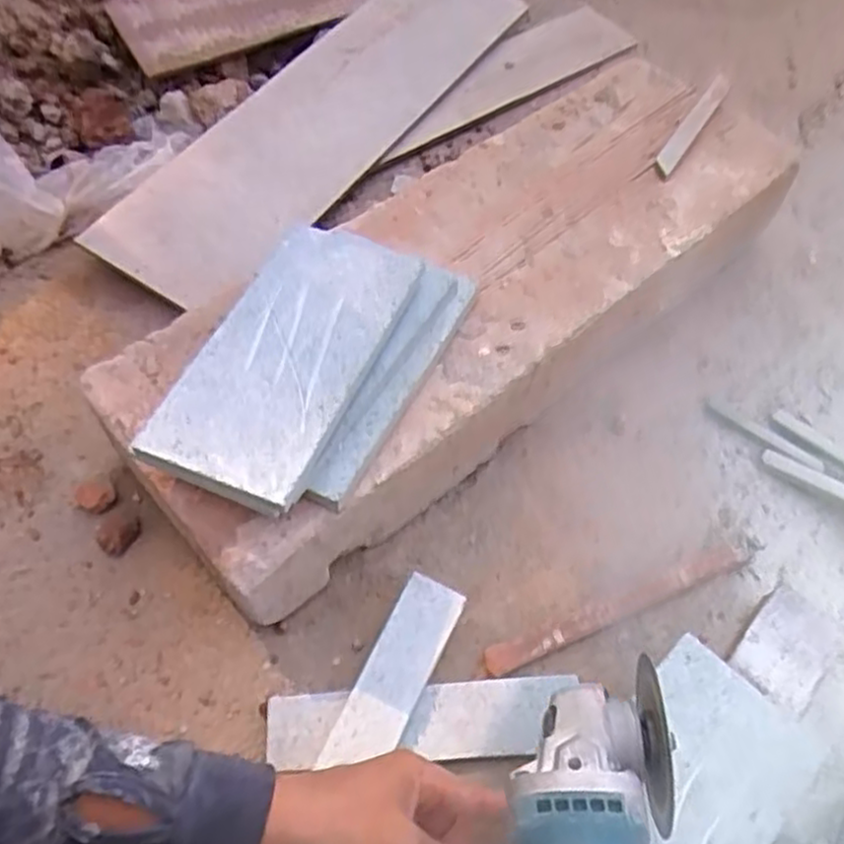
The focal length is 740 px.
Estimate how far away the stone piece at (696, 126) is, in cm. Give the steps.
Edges: (727, 78), (659, 171)
Actual size ≈ 10.3 cm
Size in the image = sqrt((727 - 659)^2 + (171 - 78)^2) = 115 px
Distance = focal length * actual size / size in the image = 740 * 10.3 / 115 = 66.3 cm
